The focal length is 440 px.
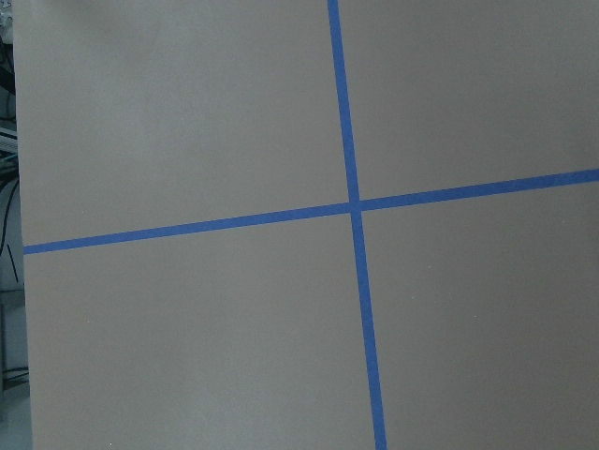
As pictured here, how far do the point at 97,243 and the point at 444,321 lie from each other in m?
0.367

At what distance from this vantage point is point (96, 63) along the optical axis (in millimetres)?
491

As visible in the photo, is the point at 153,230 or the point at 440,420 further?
the point at 153,230

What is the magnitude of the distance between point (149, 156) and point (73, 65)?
0.501 feet

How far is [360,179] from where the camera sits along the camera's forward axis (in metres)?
0.401

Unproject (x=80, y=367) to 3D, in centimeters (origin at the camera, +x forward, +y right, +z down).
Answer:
(47.8, -24.1, 15.3)

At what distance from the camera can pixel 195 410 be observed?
17.20 inches

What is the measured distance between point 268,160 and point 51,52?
1.007ft

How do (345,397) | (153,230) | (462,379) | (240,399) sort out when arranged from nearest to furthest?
(462,379) → (345,397) → (240,399) → (153,230)

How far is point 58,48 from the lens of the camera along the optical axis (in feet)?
1.664

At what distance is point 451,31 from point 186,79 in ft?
0.866

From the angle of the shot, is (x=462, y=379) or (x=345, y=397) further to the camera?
(x=345, y=397)

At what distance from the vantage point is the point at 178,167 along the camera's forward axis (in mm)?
455

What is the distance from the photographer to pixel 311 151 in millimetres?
416

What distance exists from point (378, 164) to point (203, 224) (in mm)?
184

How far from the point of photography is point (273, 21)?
43.3 centimetres

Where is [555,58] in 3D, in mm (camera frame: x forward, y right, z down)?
(360, 212, -140)

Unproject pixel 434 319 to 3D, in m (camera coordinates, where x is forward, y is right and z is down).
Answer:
(0.378, 0.117, 0.079)

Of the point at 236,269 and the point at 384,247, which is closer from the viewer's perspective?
the point at 384,247

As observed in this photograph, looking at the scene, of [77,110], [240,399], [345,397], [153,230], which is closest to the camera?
[345,397]

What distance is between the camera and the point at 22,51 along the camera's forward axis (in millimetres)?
522

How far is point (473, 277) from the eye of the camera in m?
0.370

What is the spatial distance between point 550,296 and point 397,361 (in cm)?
13.7
